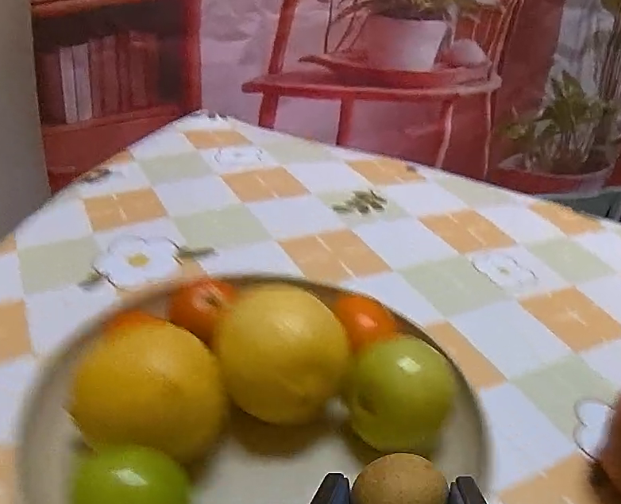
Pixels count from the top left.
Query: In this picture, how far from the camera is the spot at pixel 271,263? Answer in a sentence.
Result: The spot at pixel 271,263 appears at a camera distance of 37.1 centimetres.
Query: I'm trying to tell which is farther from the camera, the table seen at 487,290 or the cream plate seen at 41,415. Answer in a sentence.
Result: Comparing the table seen at 487,290 with the cream plate seen at 41,415, the object at greater depth is the table.
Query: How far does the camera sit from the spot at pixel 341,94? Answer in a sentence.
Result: The distance between the lens and the spot at pixel 341,94 is 88.4 centimetres.
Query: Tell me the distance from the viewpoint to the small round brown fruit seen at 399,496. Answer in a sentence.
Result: The distance between the camera and the small round brown fruit seen at 399,496 comes out to 13.3 centimetres.
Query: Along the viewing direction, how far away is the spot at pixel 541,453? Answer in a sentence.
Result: The range from the camera to the spot at pixel 541,453 is 25.2 centimetres.
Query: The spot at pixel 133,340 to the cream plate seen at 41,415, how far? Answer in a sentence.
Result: The spot at pixel 133,340 and the cream plate seen at 41,415 are 6.0 centimetres apart.
